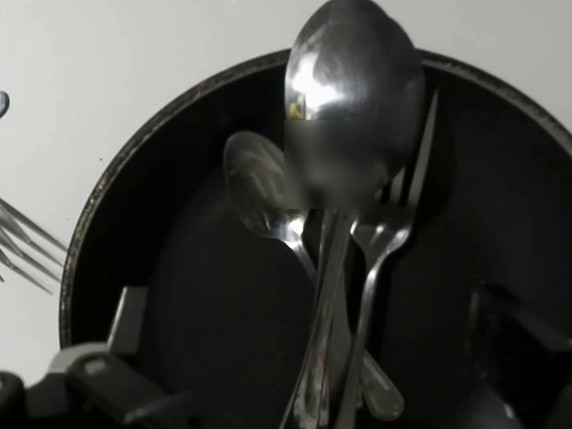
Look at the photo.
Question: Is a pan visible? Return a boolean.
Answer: true

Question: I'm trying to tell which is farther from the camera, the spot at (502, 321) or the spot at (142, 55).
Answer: the spot at (142, 55)

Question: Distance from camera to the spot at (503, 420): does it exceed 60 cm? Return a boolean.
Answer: false

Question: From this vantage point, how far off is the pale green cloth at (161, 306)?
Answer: not in the image

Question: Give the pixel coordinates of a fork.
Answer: (383, 235)

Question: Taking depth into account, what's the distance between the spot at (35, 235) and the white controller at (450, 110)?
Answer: not in the image

